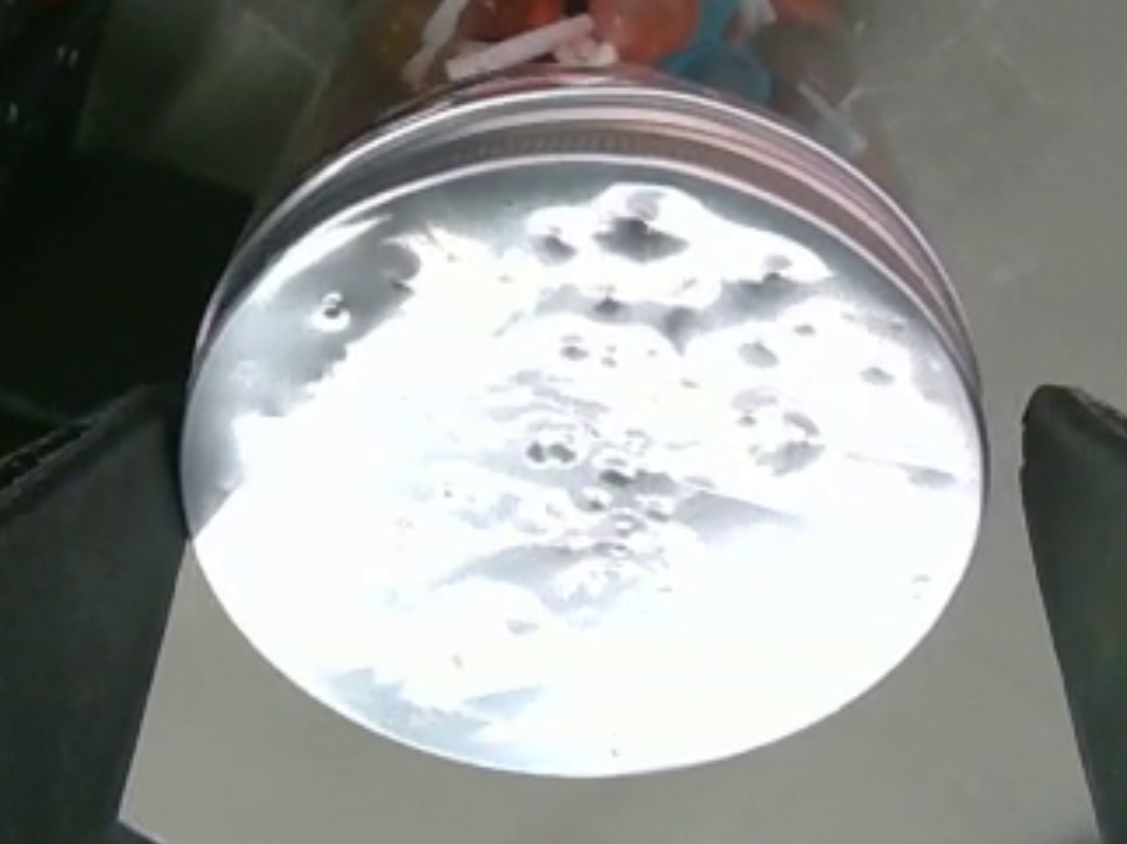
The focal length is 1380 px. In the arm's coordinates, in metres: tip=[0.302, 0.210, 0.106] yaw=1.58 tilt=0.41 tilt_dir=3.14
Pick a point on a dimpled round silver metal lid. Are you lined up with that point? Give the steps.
Dimpled round silver metal lid: pixel (586, 450)
Going straight down, the gripper lands at: (609, 418)
Gap right in the picture ≈ -0.002 m
Gap up in the picture ≈ 0.003 m
Picture right, in the arm's axes = (cos(yaw), sin(yaw)) = (cos(1.58), sin(1.58)) = (-0.009, 1.000)
Picture up, in the arm's axes = (-sin(yaw), cos(yaw)) = (-1.000, -0.009)
Move = gap right × picture right + gap up × picture up = -0.002 × (-0.009, 1.000) + 0.003 × (-1.000, -0.009) = (-0.003, -0.002) m
New position = tip + move = (0.302, 0.210) + (-0.003, -0.002) = (0.299, 0.208) m
Distance to move = √((-0.003)² + (-0.002)²) = 0.004 m
Lined up (within 0.02 m)? 0.004 < 0.02, so yes
